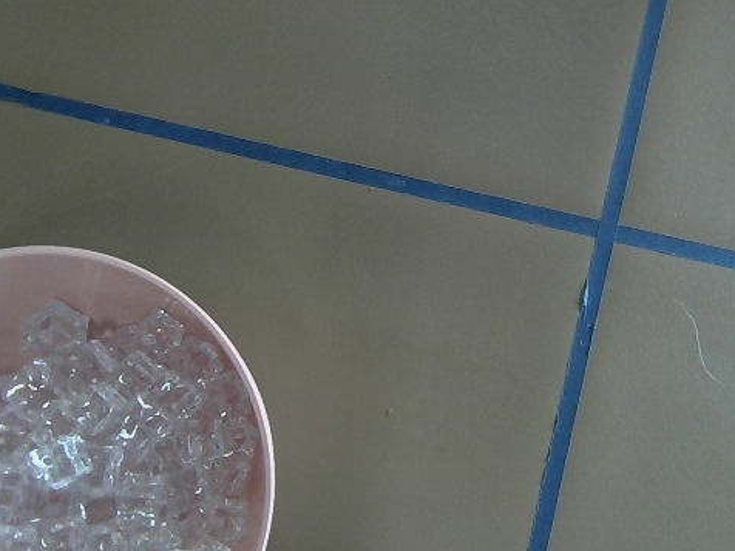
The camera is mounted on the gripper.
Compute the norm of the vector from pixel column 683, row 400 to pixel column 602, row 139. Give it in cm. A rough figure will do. 15 cm
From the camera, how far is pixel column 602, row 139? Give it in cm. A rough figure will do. 40 cm
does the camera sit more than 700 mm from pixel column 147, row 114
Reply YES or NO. NO
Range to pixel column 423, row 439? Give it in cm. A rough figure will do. 39 cm
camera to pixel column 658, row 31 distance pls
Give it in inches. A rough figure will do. 16 in
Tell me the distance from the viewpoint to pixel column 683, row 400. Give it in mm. 383 mm
